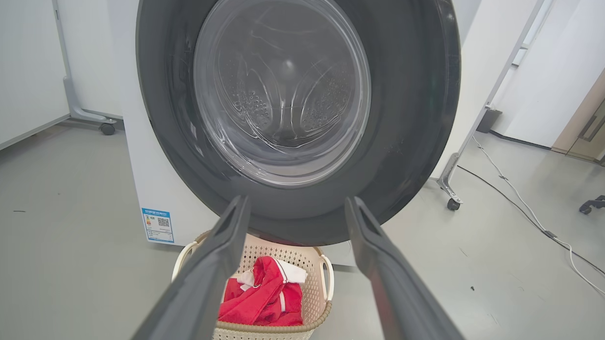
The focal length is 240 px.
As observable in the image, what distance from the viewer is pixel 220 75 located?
0.431m

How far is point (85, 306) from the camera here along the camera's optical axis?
412 millimetres

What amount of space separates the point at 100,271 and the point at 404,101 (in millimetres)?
644

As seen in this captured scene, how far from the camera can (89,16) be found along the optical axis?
868 millimetres

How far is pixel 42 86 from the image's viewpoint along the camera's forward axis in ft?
2.824

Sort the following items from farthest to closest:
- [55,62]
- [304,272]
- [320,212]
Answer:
[55,62]
[304,272]
[320,212]

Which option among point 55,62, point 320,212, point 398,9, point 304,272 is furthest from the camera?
point 55,62

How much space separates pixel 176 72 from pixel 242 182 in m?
0.216

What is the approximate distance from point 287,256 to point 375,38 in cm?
46.1

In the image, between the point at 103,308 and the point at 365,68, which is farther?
the point at 103,308

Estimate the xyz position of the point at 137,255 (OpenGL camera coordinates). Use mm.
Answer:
(-378, -198, -535)

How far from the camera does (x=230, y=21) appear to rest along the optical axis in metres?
0.381

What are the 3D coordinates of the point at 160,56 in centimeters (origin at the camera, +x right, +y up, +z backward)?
(-22.8, 18.3, -38.6)

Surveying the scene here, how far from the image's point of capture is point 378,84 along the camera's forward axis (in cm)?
28.2

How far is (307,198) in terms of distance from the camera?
0.378m

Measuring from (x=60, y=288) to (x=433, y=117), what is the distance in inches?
26.93

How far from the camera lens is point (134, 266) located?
51.2 centimetres

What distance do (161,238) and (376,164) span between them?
1.833 feet

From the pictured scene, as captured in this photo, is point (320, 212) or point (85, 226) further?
point (85, 226)

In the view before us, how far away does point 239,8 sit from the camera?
0.368 metres

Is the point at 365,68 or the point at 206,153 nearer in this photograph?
the point at 365,68

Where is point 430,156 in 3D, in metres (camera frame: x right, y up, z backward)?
(0.145, 0.015, -0.268)

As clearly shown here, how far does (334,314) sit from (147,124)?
57.9 centimetres
